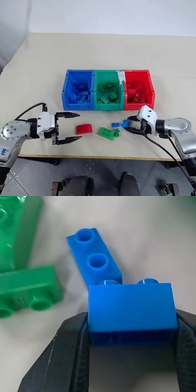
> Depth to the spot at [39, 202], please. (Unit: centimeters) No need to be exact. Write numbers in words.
fourteen centimetres
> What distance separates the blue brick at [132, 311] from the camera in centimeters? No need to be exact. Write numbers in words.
eight centimetres
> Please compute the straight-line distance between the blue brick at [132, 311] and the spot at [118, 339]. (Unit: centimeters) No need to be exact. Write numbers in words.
one centimetre
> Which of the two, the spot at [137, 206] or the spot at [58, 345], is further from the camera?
the spot at [137, 206]
